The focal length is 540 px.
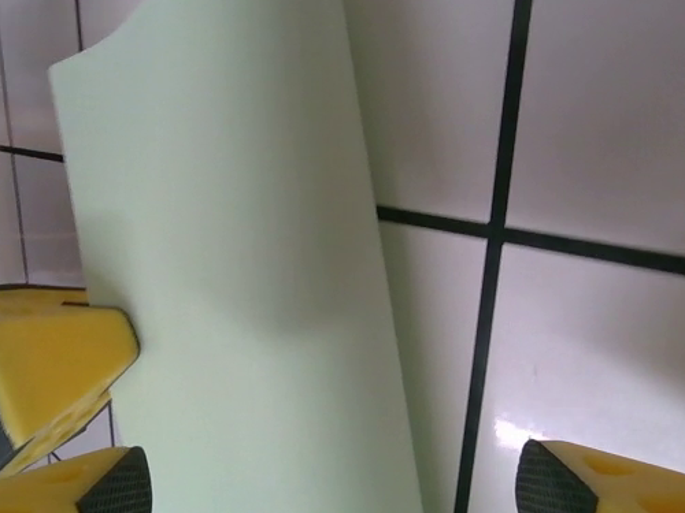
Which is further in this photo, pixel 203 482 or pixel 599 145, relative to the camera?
pixel 203 482

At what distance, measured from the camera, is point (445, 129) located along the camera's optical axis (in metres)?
0.13

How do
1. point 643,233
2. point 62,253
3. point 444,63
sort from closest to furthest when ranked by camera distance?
1. point 643,233
2. point 444,63
3. point 62,253

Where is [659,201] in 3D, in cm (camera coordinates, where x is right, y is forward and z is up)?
(5.9, 10.2, 1.0)

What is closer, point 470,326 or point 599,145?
point 599,145

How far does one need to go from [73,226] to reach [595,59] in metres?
0.25

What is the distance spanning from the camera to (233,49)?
0.12m

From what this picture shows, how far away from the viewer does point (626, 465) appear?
78 mm

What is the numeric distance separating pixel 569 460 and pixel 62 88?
157mm

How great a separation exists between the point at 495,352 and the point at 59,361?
111 mm

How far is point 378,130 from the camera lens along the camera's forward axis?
141 mm

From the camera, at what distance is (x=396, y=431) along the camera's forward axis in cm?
13.8

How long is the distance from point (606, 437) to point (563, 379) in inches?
0.56

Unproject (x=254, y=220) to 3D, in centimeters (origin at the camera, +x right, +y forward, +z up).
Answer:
(-2.0, 12.4, 0.8)

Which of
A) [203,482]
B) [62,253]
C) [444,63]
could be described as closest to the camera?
[444,63]

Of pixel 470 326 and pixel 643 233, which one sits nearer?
pixel 643 233

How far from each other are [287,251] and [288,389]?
0.110 feet

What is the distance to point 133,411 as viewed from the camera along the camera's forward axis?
0.16 meters

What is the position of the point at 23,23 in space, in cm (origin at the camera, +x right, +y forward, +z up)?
(-16.2, 27.1, 11.9)

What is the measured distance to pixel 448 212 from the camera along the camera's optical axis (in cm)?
13.1

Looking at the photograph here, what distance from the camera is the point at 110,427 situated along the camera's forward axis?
0.28m

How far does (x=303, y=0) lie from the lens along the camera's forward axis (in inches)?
4.73

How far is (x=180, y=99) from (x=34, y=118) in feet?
0.66
